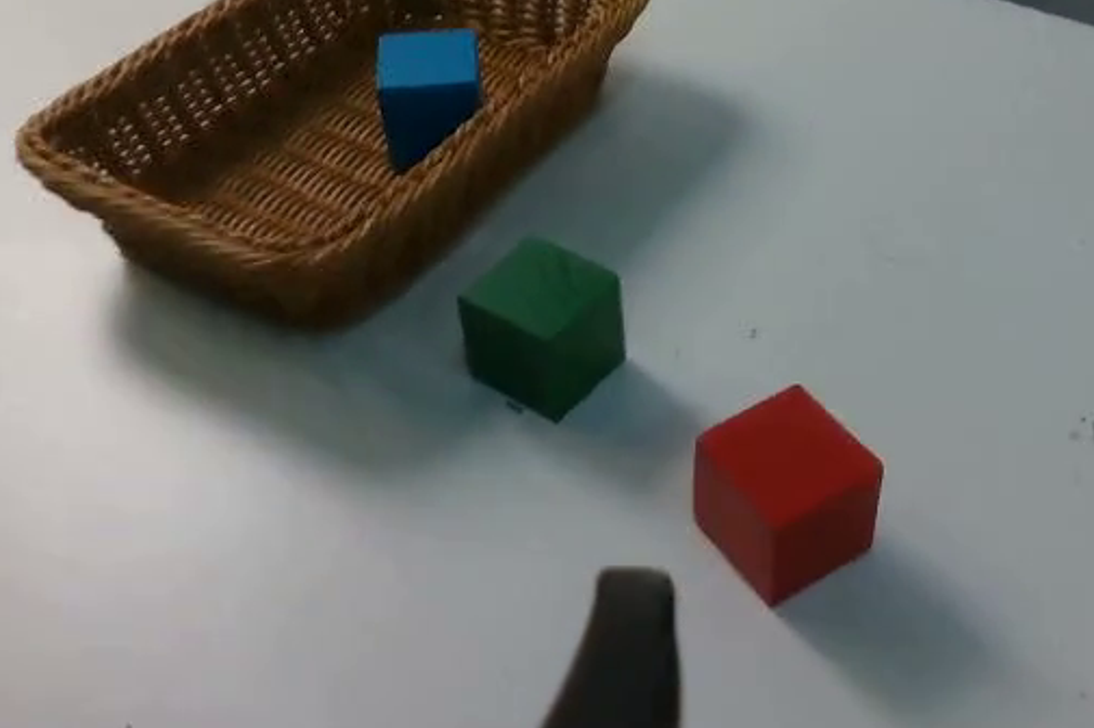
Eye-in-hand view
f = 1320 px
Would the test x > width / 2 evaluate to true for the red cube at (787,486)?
Yes
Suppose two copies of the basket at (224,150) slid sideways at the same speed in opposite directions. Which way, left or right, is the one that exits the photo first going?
Left
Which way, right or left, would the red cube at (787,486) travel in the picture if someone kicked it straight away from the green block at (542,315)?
Right
